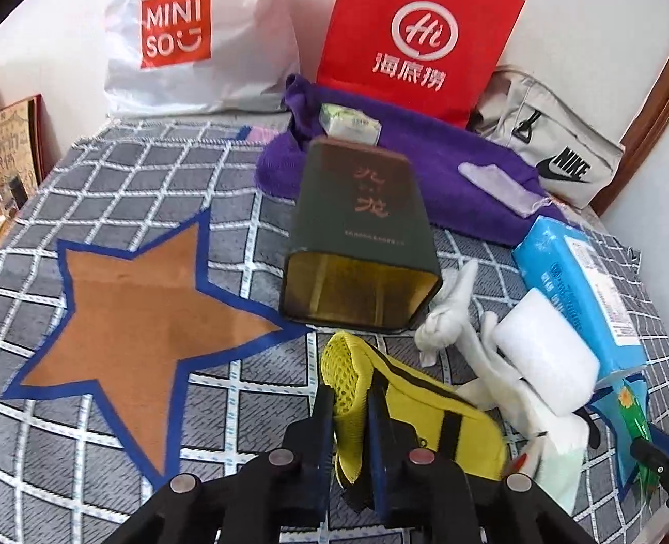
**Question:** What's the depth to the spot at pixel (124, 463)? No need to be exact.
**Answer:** 4 in or so.

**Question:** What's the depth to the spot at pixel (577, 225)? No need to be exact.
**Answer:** 16 in or so.

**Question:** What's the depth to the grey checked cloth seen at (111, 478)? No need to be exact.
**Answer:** 4 in or so.

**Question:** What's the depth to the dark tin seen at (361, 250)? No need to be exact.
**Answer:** 6 in or so.

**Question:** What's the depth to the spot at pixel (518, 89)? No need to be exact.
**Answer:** 14 in or so.

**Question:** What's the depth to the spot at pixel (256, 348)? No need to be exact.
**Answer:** 7 in or so.

